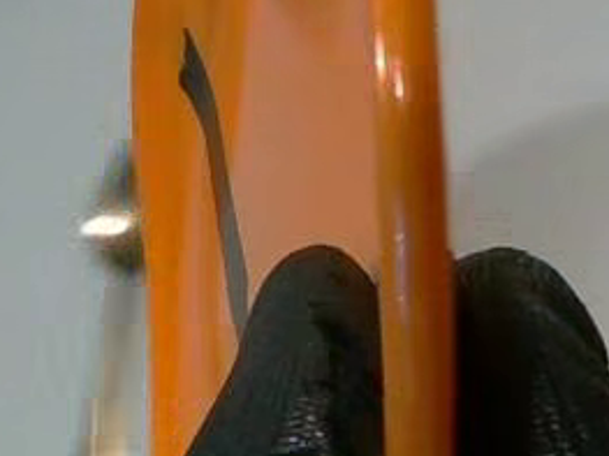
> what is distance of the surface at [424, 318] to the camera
6.5cm
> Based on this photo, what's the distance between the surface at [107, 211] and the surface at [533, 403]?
28.6cm
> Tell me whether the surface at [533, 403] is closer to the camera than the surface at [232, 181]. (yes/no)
yes
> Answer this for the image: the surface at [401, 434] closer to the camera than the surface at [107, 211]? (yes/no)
yes
